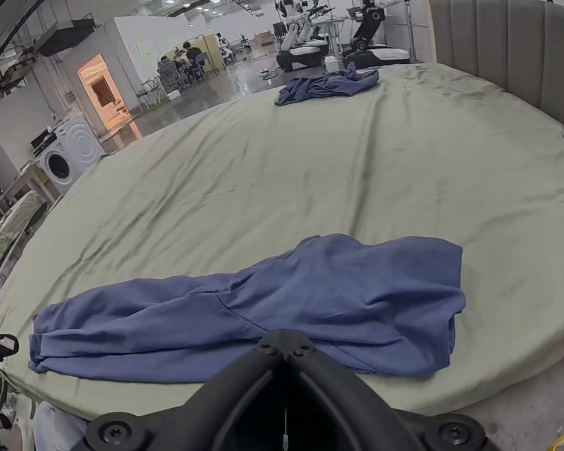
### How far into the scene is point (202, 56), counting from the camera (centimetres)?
Along the camera's viewing axis, point (202, 56) is 578.0 cm out.

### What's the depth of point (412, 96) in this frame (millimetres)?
From where the picture was taken, point (412, 96) is about 577 mm away.

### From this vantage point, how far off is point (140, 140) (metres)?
The range from the camera to point (140, 140) is 1.060 m.

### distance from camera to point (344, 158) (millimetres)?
Seen from the camera, point (344, 158) lies at a depth of 416 mm.

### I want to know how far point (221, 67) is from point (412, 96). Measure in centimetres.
The estimated distance from point (412, 96) to point (221, 67) is 735.2 cm.

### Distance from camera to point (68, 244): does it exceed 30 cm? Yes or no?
yes

